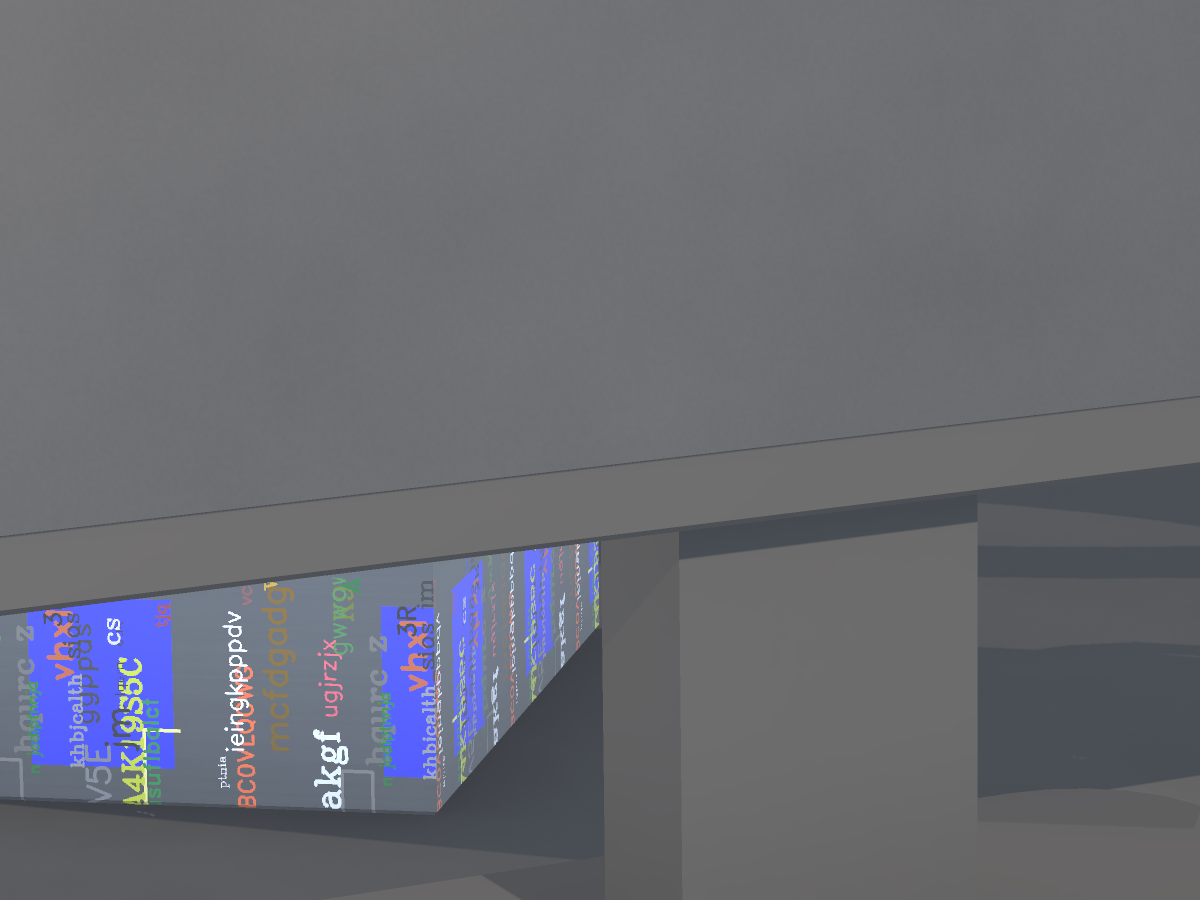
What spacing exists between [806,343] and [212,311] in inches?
4.00

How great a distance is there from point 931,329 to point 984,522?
0.419m

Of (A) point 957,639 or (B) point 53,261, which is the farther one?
(A) point 957,639

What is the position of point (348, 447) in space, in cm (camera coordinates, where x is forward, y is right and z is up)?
(83.5, -3.7, 0.0)

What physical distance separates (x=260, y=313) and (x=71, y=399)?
0.104 ft

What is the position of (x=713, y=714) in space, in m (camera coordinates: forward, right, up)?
(0.885, 0.018, -0.041)

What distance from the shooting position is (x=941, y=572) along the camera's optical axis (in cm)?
90.2

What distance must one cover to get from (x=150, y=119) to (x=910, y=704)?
0.171 m

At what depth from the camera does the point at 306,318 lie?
0.828 m

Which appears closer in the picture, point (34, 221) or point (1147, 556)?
point (34, 221)

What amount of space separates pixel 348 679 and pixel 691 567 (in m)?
0.171

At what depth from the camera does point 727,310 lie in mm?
863

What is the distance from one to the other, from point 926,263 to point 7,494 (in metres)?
0.157

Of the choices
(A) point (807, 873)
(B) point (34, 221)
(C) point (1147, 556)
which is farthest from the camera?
(C) point (1147, 556)

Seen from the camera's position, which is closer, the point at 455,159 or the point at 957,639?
the point at 455,159

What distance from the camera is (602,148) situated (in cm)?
84.8

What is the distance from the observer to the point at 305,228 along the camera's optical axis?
2.710 ft

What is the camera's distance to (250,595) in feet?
3.405

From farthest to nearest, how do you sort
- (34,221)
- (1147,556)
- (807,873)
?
(1147,556), (807,873), (34,221)

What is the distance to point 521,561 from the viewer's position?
1110 millimetres

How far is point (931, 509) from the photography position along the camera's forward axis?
89.9 centimetres

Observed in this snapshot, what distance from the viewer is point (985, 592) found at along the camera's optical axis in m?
1.224

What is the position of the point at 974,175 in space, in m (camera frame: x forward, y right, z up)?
(0.881, 0.058, 0.043)
